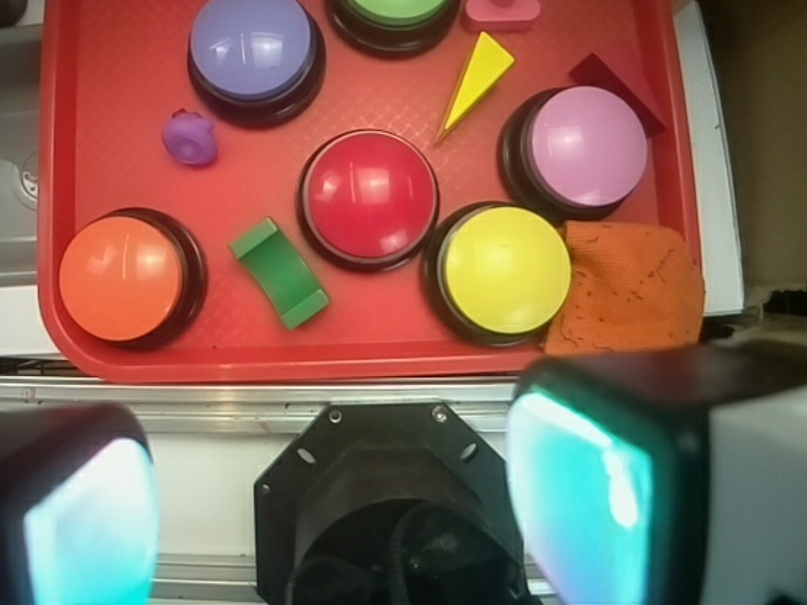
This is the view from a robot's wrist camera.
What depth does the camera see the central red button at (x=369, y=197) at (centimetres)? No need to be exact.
28
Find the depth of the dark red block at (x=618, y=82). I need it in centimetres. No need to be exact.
28
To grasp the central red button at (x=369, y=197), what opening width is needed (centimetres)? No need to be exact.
8
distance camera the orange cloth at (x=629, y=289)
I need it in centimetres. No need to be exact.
27
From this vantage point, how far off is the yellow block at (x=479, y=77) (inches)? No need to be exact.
11
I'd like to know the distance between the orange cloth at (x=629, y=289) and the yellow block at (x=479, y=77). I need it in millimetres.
150
